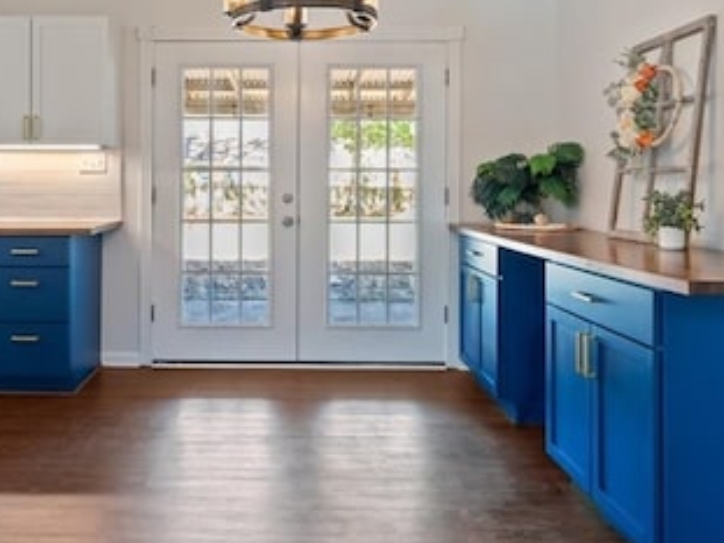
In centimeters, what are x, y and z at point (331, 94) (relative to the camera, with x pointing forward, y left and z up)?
(437, 20, 112)

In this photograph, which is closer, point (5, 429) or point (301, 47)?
point (5, 429)

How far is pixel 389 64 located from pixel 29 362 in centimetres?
275

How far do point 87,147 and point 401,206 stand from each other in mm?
1996

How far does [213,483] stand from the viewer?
111 inches

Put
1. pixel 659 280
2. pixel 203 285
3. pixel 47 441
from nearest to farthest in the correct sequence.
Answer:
1. pixel 659 280
2. pixel 47 441
3. pixel 203 285

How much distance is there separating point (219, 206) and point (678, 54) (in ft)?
8.65

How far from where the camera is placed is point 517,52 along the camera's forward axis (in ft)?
14.8

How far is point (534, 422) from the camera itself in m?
3.68

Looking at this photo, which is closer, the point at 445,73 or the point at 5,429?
the point at 5,429

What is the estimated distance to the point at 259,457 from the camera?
309cm

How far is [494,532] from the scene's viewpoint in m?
2.58

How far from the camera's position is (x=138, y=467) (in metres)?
2.94

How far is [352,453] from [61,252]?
1885 millimetres

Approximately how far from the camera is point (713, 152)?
292 cm

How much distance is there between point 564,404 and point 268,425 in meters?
1.38

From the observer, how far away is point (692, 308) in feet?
6.91

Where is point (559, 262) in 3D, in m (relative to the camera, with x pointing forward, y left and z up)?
(2.76, -0.72, 0.05)

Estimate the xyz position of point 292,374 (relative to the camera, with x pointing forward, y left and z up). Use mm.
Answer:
(4419, 444, -610)

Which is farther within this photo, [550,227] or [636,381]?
[550,227]

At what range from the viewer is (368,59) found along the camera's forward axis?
437 cm

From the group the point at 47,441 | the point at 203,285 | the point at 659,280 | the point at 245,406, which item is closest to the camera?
the point at 659,280

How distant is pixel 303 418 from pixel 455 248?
1.56 metres
